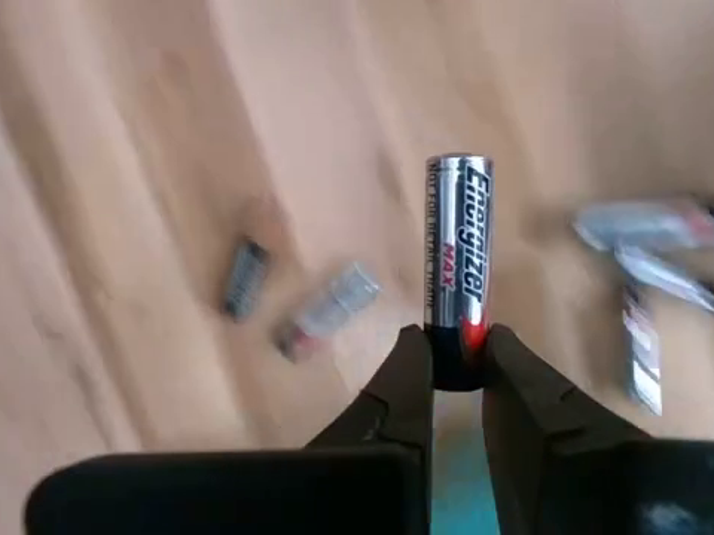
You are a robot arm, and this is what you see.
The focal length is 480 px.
Distance of the point at (335, 100) from camera < 20 inches? Answer: yes
Distance of the point at (225, 140) from camera < 16 inches? Answer: yes
Distance of the point at (150, 262) from camera < 4.3 inches? Answer: no
Distance of the point at (152, 235) from camera < 5 inches? Answer: no
Distance of the point at (577, 403) from camera < 1.4 inches? Answer: no
Distance of the point at (641, 277) from camera < 9 inches? Answer: yes
Determine whether the point at (502, 61) is located at a distance greater than 4 inches from the camera. Answer: yes
